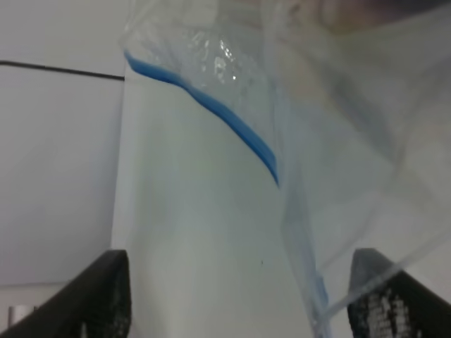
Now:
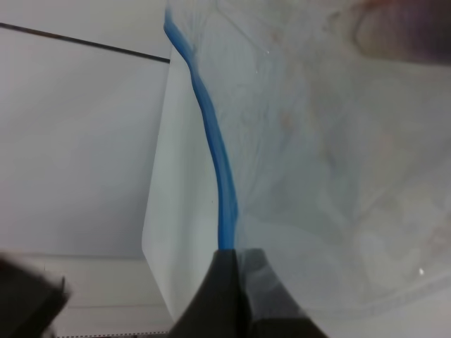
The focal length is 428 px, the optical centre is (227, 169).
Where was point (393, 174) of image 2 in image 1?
[332, 173]
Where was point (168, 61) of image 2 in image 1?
[122, 79]
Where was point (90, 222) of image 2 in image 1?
[54, 248]
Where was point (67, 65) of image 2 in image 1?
[16, 90]
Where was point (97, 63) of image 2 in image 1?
[47, 86]
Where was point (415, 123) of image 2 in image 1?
[347, 123]
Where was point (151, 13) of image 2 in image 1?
[98, 32]
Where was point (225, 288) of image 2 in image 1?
on the gripper
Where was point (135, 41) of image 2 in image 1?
[85, 62]
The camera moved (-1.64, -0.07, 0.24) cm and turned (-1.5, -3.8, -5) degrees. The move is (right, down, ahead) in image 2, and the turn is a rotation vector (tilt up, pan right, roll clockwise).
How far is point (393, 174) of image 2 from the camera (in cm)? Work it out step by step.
In image 1: (332, 173)
Lens distortion: small
With the camera's turn undone = (332, 173) rotated by (1.5, 3.8, 5) degrees = (362, 172)
Disparity in x = 362 - 393 = -31 px
Pixels from centre = 362 - 227 = 135 px
Depth = (focal length * move right - pixels from centre * move ahead) / disparity = (428 * (-1.64) - 135 * 0.24) / (-31) = (-701.92 - 32.4) / (-31) = -734.32 / (-31) = 23.7 cm
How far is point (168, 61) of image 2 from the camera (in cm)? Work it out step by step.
In image 1: (122, 79)
Lens distortion: small
With the camera's turn undone = (122, 79) rotated by (1.5, 3.8, 5) degrees = (160, 61)
Disparity in x = 160 - 168 = -8 px, too small to triangulate
Depth ~ 70.6 cm
